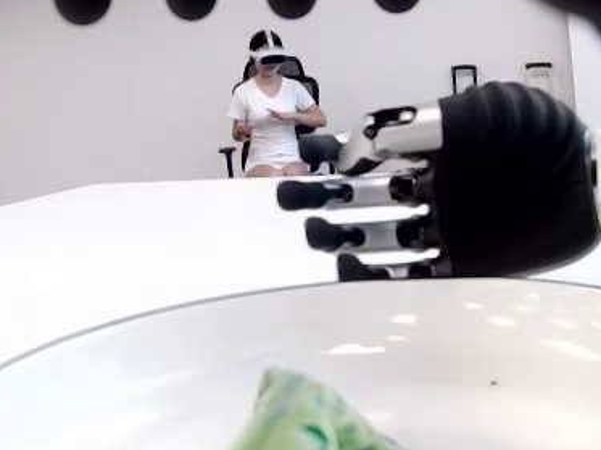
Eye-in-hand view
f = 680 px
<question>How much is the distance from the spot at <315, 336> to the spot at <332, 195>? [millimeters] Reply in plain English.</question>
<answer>The 3D distance between the spot at <315, 336> and the spot at <332, 195> comes to 73 millimeters.</answer>
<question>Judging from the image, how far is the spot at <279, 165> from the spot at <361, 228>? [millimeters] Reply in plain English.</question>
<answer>Between the spot at <279, 165> and the spot at <361, 228>, the distance is 2432 millimeters.</answer>
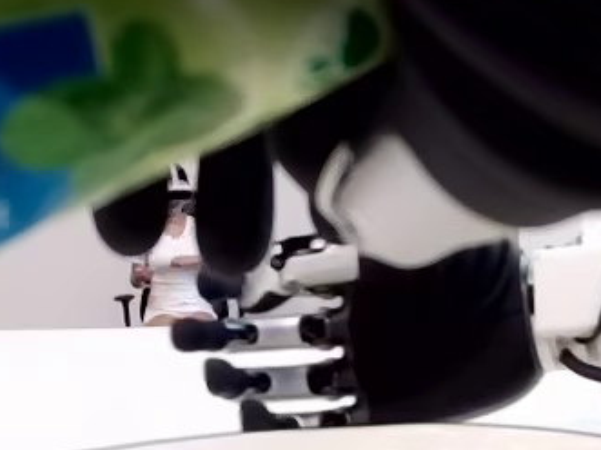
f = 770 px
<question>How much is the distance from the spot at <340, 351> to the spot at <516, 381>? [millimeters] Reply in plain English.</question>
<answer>The 3D distance between the spot at <340, 351> and the spot at <516, 381> comes to 58 millimeters.</answer>
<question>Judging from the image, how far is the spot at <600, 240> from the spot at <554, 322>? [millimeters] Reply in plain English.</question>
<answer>Between the spot at <600, 240> and the spot at <554, 322>, the distance is 25 millimeters.</answer>
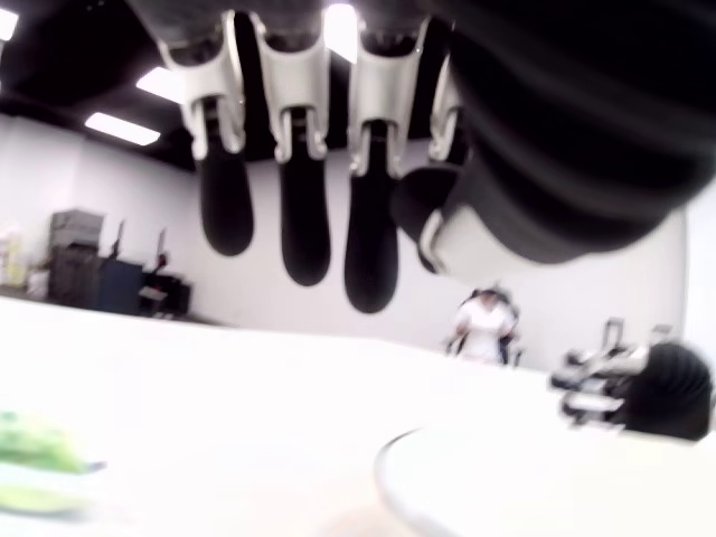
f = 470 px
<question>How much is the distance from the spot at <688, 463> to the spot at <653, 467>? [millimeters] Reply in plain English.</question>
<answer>The 3D distance between the spot at <688, 463> and the spot at <653, 467> comes to 20 millimeters.</answer>
